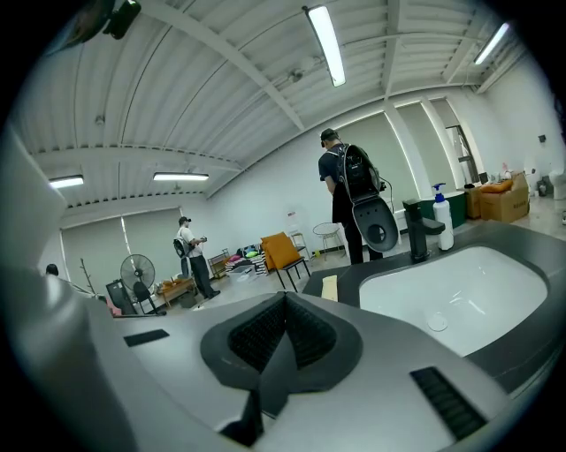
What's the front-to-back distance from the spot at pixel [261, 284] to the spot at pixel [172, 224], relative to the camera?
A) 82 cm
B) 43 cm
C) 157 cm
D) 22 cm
A
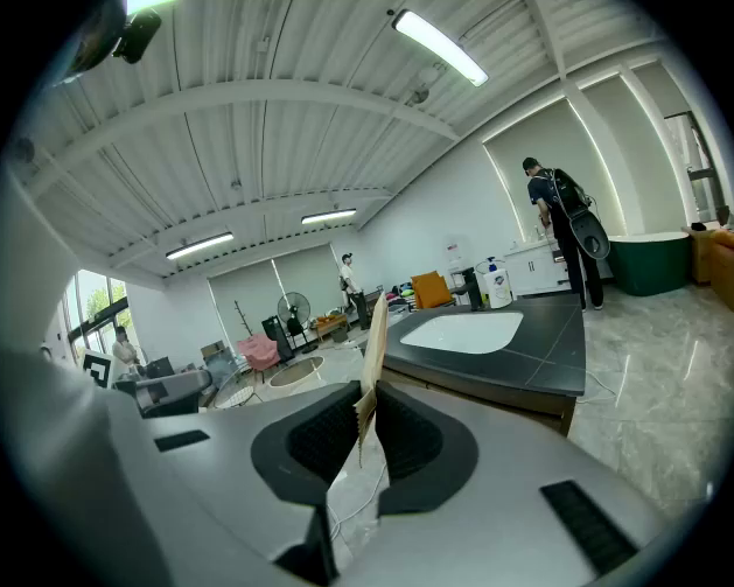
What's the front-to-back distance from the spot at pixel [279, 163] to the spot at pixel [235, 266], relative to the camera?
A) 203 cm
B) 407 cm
A
